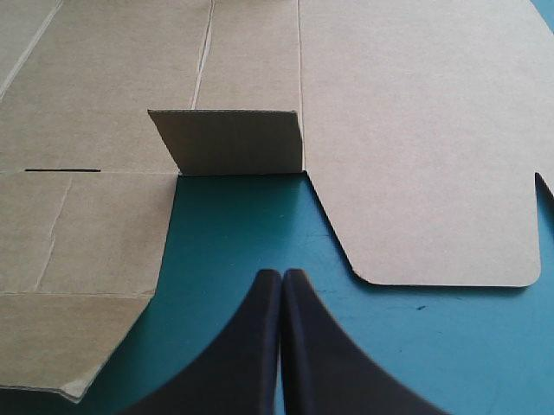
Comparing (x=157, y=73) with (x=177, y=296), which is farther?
(x=157, y=73)

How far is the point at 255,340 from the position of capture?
0.269 ft

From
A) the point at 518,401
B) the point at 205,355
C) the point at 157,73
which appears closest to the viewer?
the point at 205,355

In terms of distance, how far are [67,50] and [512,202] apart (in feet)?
1.370

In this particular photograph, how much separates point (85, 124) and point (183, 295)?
7.14 inches

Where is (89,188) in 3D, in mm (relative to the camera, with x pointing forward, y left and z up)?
(318, 138, 0)

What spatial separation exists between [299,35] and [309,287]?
0.387 m

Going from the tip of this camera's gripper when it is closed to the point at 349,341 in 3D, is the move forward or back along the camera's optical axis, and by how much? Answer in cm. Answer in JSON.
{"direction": "back", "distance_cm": 3.9}

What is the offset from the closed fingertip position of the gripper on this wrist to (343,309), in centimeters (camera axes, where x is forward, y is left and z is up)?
(14.2, -4.0, -4.4)

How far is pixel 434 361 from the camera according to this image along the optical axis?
0.811ft

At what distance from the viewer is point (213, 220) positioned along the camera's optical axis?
0.992ft

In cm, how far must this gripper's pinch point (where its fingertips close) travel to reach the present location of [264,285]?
1.9

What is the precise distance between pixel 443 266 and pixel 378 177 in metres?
0.082

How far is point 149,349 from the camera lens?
247 millimetres

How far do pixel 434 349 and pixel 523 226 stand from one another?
0.122 m

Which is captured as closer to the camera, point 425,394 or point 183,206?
point 425,394

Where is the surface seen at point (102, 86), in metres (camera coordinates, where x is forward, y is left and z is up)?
(0.389, 0.156, 0.091)

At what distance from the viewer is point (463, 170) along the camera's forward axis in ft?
1.115

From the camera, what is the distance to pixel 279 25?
45.7cm

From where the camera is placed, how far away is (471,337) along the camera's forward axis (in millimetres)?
257

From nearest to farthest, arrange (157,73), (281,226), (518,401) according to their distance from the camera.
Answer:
(518,401)
(281,226)
(157,73)

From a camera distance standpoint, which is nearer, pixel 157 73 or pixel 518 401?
pixel 518 401

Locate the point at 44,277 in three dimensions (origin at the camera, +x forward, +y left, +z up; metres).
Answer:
(0.273, 0.146, -0.057)

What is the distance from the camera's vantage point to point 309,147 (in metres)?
0.349

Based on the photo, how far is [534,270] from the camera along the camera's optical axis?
28.6 cm

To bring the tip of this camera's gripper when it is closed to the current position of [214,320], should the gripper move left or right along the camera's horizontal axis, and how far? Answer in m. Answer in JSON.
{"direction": "left", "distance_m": 0.039}

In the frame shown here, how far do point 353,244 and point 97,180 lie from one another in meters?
0.194
